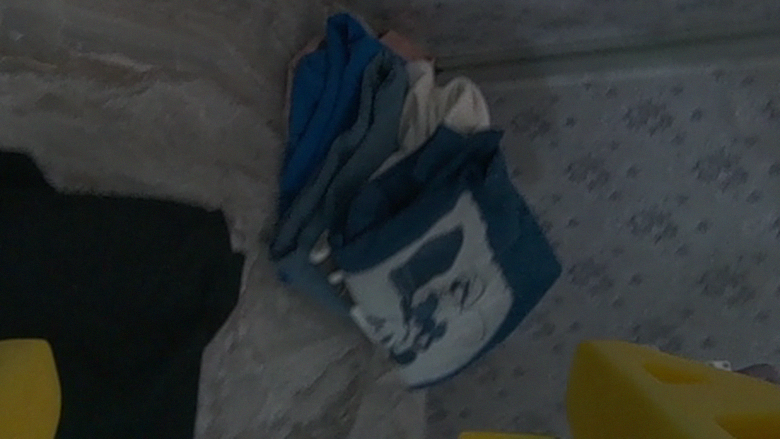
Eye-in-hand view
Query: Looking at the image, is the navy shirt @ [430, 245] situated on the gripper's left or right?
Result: Right, I think.
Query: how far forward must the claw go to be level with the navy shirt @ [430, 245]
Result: That'd be 36 cm.
